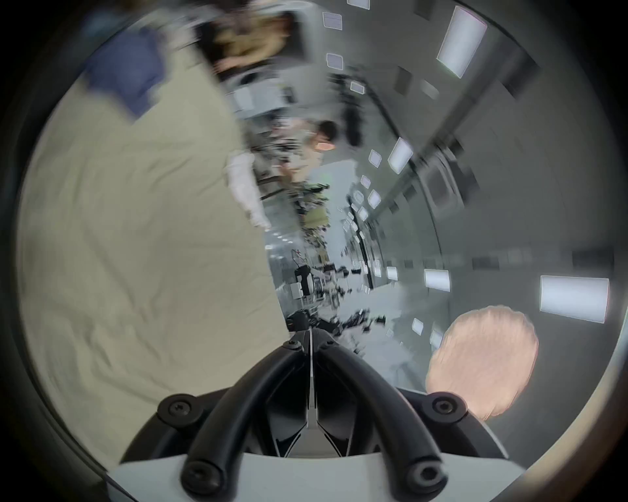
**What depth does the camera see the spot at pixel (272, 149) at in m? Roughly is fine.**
1.4 meters

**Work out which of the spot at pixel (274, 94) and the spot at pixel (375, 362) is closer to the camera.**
the spot at pixel (274, 94)

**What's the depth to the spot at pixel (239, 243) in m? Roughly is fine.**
0.7 meters

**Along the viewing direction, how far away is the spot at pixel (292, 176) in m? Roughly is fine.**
1.5 meters

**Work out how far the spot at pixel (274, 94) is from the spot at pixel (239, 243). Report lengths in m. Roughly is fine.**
2.6 meters

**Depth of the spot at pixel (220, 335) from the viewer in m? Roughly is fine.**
0.5 meters

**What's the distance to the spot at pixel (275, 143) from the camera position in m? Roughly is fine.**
1.4 meters

